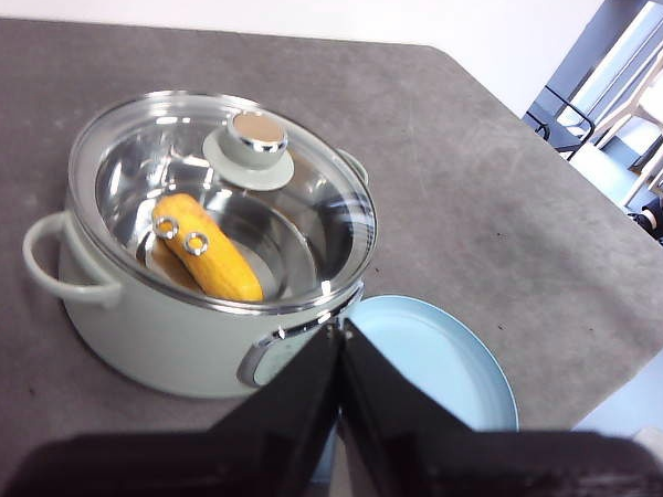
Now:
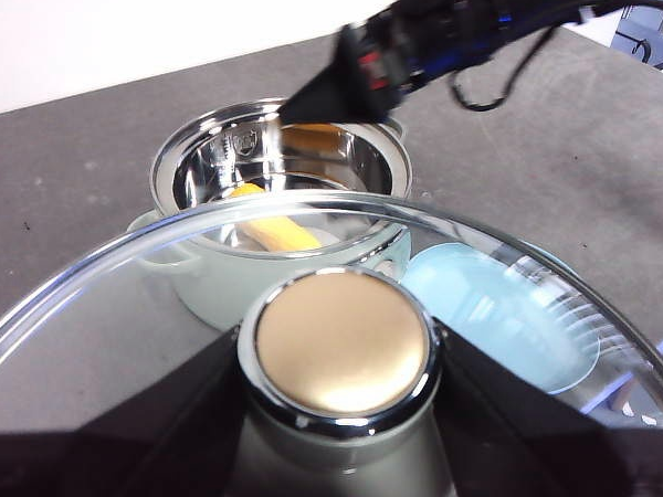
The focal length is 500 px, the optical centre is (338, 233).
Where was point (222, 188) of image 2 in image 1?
[150, 187]
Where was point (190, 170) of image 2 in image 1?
[120, 160]
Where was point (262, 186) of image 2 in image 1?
[197, 197]
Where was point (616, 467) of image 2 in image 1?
on the gripper
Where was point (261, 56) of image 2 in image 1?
[205, 37]
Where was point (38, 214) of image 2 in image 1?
out of view
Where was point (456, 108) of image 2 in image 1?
[398, 154]
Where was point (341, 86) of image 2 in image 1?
moved
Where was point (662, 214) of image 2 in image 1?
[565, 308]
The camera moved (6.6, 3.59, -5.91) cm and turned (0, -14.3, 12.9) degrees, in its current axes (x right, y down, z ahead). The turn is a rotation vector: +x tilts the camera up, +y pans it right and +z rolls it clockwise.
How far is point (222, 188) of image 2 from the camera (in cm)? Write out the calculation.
Same point in image 1: (150, 187)
Lens distortion: small
Corrected for the turn = (150, 187) rotated by (0, 14.3, -12.9) degrees = (277, 217)
Parallax in x = 277 - 222 = 55 px
Pixels from centre = 277 - 338 = -61 px
Depth = (focal length * move right - pixels from centre * move ahead) / parallax = (500 * 6.6 - (-61) * (-5.91)) / 55 = (3300 - 360.51) / 55 = 2939.49 / 55 = 53.4 cm
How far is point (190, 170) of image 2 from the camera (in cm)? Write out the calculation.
Same point in image 1: (120, 160)
Lens distortion: small
Corrected for the turn = (120, 160) rotated by (0, 14.3, -12.9) degrees = (246, 199)
Parallax in x = 246 - 190 = 56 px
Pixels from centre = 246 - 338 = -92 px
Depth = (focal length * move right - pixels from centre * move ahead) / parallax = (500 * 6.6 - (-92) * (-5.91)) / 56 = (3300 - 543.72) / 56 = 2756.28 / 56 = 49.2 cm
